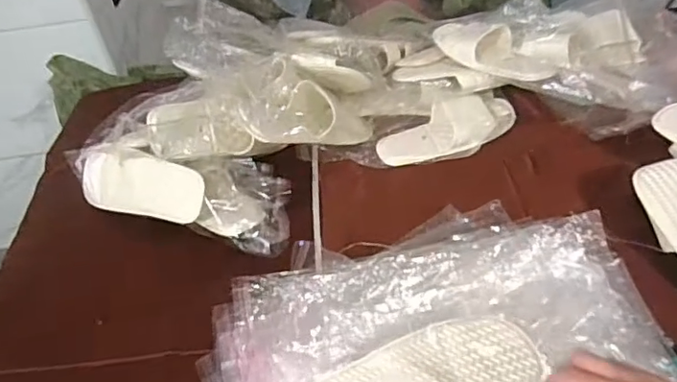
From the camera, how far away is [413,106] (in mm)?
944

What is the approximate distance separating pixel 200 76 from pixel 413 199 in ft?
1.204

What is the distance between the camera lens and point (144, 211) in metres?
0.842

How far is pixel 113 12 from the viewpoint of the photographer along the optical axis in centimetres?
154.9

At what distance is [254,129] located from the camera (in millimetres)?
761

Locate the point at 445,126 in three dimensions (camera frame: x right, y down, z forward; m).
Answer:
(0.175, -0.106, 0.900)

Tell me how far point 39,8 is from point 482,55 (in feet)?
3.737

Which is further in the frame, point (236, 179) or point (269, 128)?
point (236, 179)

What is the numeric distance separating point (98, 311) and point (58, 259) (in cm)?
12.6

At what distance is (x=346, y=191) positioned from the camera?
86.0 centimetres

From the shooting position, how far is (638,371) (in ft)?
1.267

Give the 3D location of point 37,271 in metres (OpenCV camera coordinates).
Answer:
(-0.436, 0.116, 0.797)

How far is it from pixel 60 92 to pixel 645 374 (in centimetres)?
119.5

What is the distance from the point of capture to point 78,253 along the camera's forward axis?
0.804 m

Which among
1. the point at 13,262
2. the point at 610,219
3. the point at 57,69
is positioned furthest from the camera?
the point at 57,69

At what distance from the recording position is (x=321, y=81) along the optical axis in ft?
3.109

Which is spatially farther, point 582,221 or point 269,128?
point 269,128

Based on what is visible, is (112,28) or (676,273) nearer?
(676,273)

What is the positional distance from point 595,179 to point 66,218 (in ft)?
2.669

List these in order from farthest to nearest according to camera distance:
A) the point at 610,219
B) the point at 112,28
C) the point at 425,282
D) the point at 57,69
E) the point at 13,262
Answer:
the point at 112,28
the point at 57,69
the point at 13,262
the point at 610,219
the point at 425,282

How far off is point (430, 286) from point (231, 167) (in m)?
0.392

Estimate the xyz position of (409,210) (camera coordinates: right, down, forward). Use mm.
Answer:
(108, 30, 831)

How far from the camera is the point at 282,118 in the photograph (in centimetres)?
80.1
